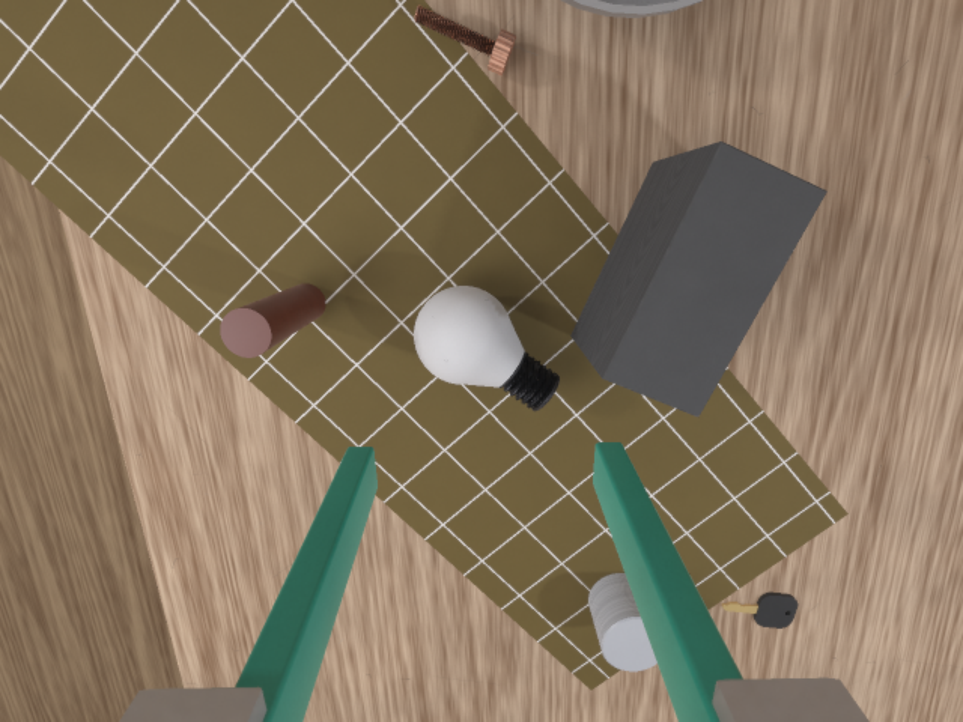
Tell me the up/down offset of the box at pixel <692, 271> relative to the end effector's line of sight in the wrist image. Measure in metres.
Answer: 0.042 up
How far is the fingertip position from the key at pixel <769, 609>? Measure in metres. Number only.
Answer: 0.327
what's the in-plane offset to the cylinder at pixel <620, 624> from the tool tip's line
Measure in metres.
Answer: 0.086 to the right / 0.183 down
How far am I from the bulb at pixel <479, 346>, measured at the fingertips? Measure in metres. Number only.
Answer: 0.112
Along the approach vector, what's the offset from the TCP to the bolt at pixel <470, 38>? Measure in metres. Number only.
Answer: 0.164
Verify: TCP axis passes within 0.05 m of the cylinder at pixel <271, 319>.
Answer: No
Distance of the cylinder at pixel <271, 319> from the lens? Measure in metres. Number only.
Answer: 0.228
